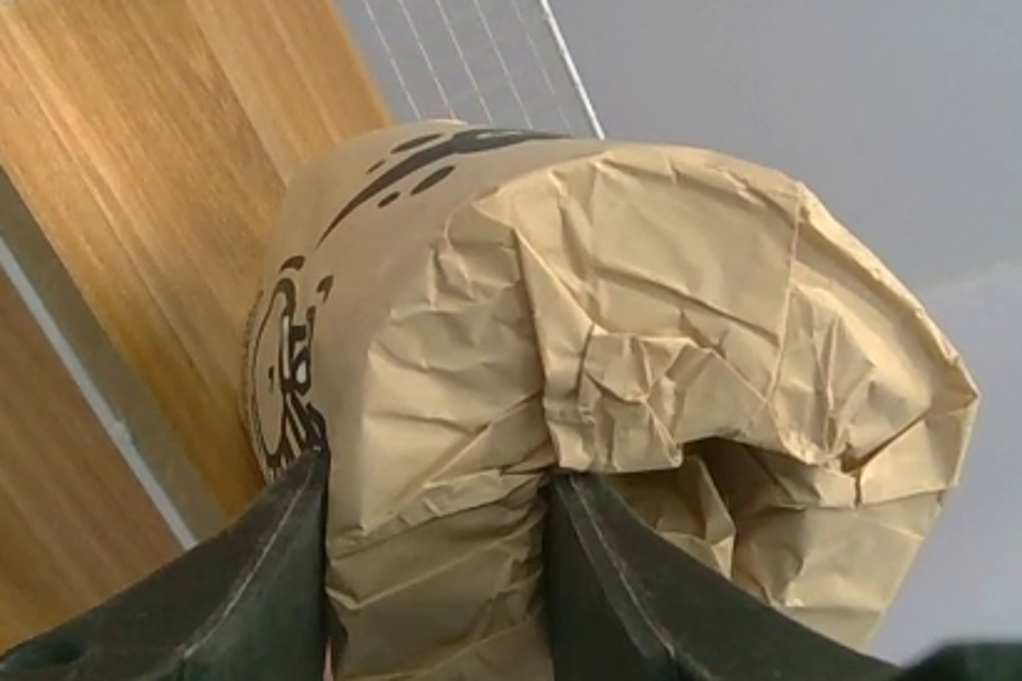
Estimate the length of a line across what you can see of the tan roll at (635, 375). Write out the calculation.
Actual span ≈ 8.3 cm
Edges: (327, 559), (859, 242)
Apparent span = sqrt((859 - 327)^2 + (559 - 242)^2) = 619 px
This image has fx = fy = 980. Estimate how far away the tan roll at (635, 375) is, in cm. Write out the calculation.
Distance from the camera = focal length * actual span / apparent span = 980 * 8.3 / 619 = 13.1 cm
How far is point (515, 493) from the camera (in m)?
0.126
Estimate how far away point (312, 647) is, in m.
0.116
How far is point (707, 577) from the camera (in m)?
0.092
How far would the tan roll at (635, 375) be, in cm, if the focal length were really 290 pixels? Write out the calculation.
Distance from the camera = focal length * actual span / apparent span = 290 * 8.3 / 619 = 3.9 cm
